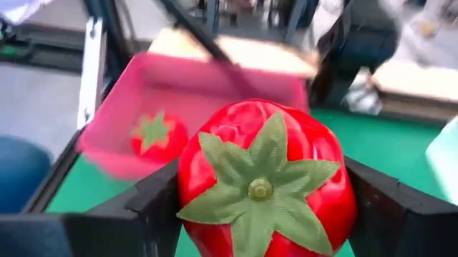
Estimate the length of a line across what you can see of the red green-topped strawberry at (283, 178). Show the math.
Actual size ≈ 5.7 cm
Edge pixels: (178, 178), (348, 178)
Size in the image = 348 − 178 = 170 px
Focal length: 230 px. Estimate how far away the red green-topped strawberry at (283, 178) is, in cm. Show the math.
Depth = focal length × actual size / size in the image = 230 × 5.7 / 170 = 7.7 cm
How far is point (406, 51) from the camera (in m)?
2.283
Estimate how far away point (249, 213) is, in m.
0.071
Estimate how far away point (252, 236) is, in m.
0.069
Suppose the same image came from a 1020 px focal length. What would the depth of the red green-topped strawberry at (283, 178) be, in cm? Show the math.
Depth = focal length × actual size / size in the image = 1020 × 5.7 / 170 = 34.2 cm
